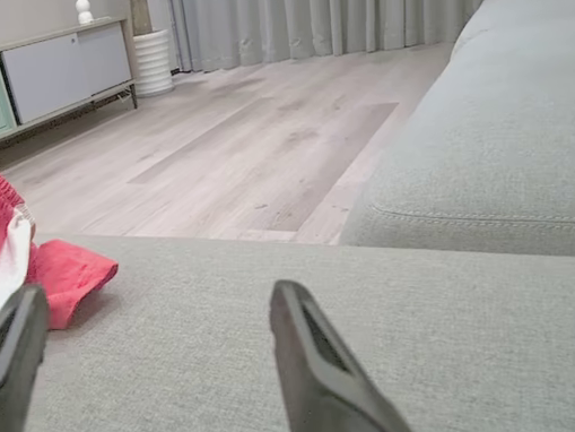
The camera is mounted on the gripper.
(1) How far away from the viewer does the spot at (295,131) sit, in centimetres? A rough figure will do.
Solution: 218
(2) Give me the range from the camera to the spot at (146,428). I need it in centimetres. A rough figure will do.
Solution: 26
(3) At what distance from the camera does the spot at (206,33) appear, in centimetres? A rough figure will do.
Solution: 392
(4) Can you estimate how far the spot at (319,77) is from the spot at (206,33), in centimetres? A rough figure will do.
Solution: 121
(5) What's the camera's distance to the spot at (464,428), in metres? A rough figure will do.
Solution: 0.25
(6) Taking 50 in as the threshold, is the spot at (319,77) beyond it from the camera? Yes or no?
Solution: Yes.
